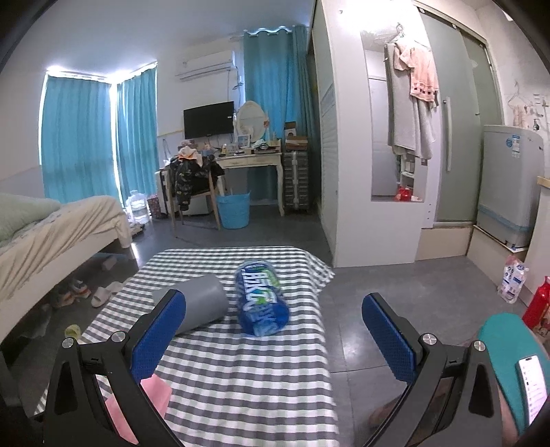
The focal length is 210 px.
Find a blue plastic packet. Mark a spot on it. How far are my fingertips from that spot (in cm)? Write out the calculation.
Where the fingertips would meet: at (276, 289), depth ≈ 12.9 cm
Blue plastic packet: at (262, 312), depth ≈ 24.8 cm
Ahead = object depth - fingertip depth = 24.8 - 12.9 = 11.9 cm
Right of the fingertips ≈ -1.7 cm
Down from the fingertips ≈ 6.4 cm
Straight-line distance = sqrt(ahead^2 + right^2 + down^2) = sqrt(11.9^2 + (-1.7)^2 + 6.4^2) = 13.6 cm
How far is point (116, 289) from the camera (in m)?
1.078
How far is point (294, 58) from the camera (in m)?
2.048
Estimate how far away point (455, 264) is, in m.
1.168
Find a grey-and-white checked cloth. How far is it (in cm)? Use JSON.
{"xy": [241, 390], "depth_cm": 18.4}
